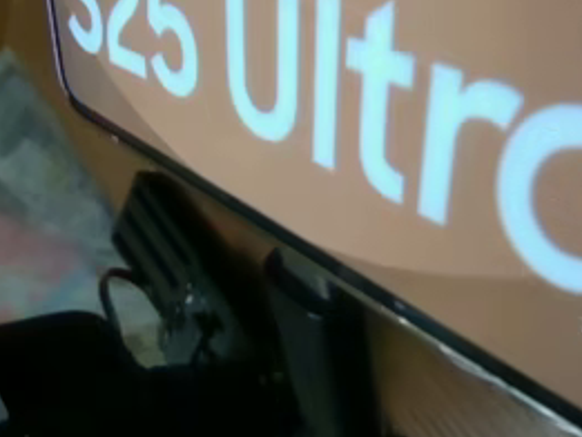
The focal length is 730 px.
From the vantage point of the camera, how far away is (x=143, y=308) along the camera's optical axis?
48.3cm

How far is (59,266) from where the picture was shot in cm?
102.2

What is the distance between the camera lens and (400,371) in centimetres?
35.4

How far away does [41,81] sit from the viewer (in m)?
0.73

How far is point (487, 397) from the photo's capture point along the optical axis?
31.7 centimetres

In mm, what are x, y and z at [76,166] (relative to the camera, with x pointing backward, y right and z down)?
(-942, -270, -66)

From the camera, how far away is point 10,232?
0.95 meters

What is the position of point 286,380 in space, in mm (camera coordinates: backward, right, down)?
(-390, -1, 87)

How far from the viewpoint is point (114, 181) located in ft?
1.90

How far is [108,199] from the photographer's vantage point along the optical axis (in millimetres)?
591

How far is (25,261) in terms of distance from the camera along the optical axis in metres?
0.99
